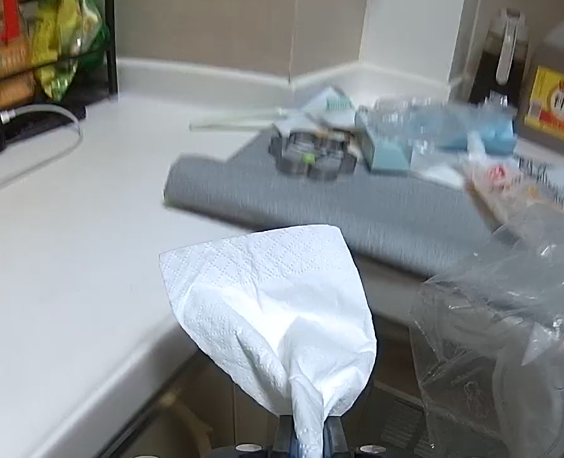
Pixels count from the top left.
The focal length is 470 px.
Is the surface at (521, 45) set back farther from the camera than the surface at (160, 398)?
Yes
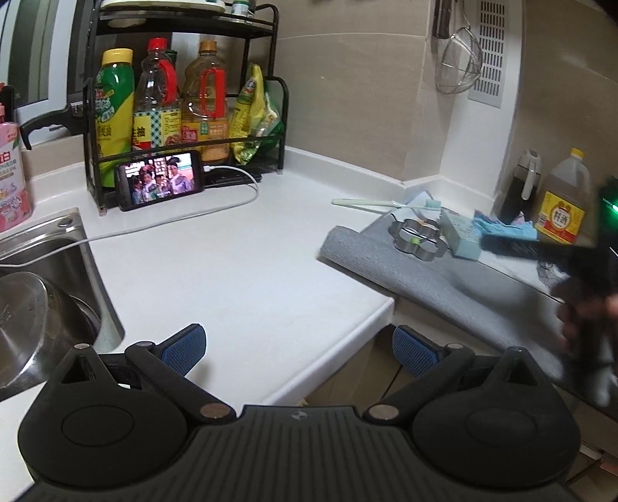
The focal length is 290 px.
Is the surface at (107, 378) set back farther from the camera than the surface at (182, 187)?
No
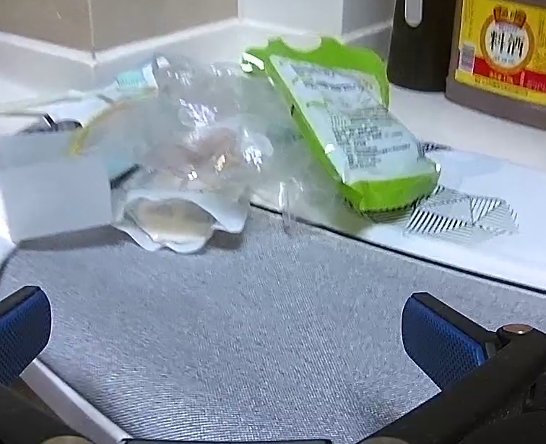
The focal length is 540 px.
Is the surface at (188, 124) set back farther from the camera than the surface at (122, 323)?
Yes
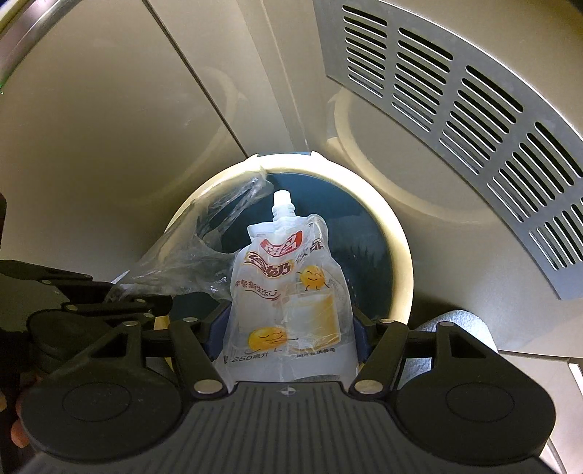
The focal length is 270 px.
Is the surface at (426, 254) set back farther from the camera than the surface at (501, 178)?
Yes
